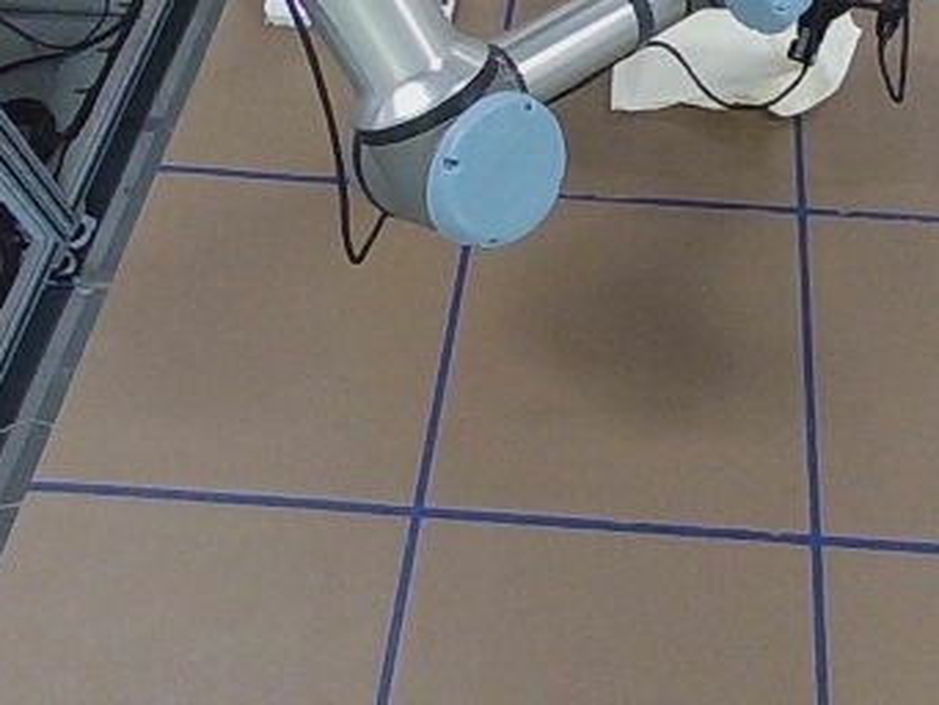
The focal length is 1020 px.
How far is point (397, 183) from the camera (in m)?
0.751
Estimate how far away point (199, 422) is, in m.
1.074
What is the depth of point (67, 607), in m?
0.964
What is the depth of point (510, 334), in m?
1.135
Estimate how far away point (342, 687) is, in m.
0.927
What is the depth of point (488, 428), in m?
1.069
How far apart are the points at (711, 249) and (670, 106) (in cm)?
22.4
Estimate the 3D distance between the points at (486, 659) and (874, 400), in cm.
47.5
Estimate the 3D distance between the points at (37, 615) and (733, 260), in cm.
79.4
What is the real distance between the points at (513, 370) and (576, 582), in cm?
23.8
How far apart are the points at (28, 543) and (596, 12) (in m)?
0.761
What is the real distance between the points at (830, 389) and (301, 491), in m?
0.562
